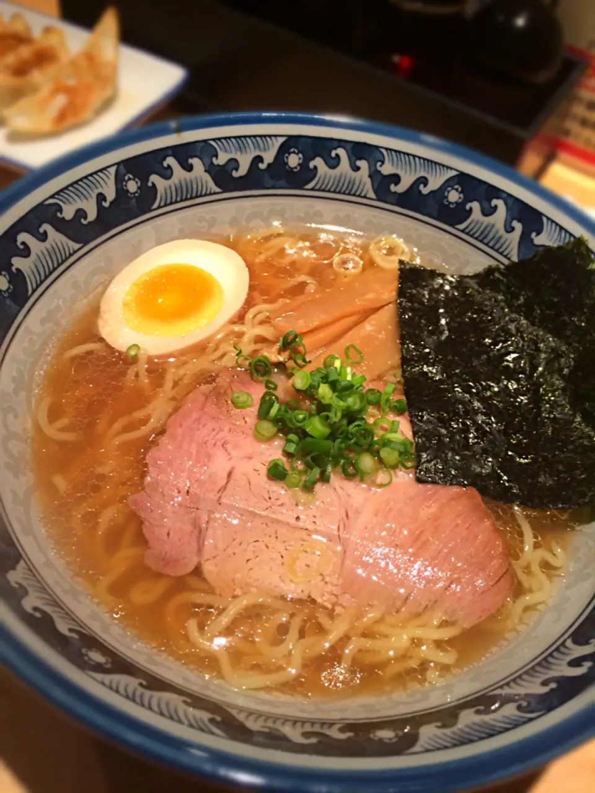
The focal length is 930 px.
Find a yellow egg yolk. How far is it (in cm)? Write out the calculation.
Location: (172, 300)
Edge pixels: (124, 310), (222, 290)
Size in pixels = sqrt((222 - 124)^2 + (310 - 290)^2) = 100 px
Real size: about 3.4 cm
Distance from the camera = focal length * real size / size in pixels = 930 * 3.4 / 100 = 31.6 cm
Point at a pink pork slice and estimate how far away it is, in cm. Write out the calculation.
Location: (311, 534)
Edge pixels: (149, 474), (511, 582)
Size in pixels = sqrt((511 - 149)^2 + (582 - 474)^2) = 378 px
Real size: about 10.9 cm
Distance from the camera = focal length * real size / size in pixels = 930 * 10.9 / 378 = 26.8 cm
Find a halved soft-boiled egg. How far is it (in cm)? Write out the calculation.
Location: (173, 297)
Edge pixels: (99, 330), (245, 263)
Size in pixels = sqrt((245 - 99)^2 + (330 - 263)^2) = 161 px
Real size: about 5.5 cm
Distance from the camera = focal length * real size / size in pixels = 930 * 5.5 / 161 = 31.8 cm
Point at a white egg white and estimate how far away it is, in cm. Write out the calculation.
Location: (173, 255)
Edge pixels: (99, 330), (242, 260)
Size in pixels = sqrt((242 - 99)^2 + (330 - 260)^2) = 159 px
Real size: about 5.5 cm
Distance from the camera = focal length * real size / size in pixels = 930 * 5.5 / 159 = 32.2 cm
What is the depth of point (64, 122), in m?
0.412
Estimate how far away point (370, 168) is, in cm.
32.5
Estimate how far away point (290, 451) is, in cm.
27.3
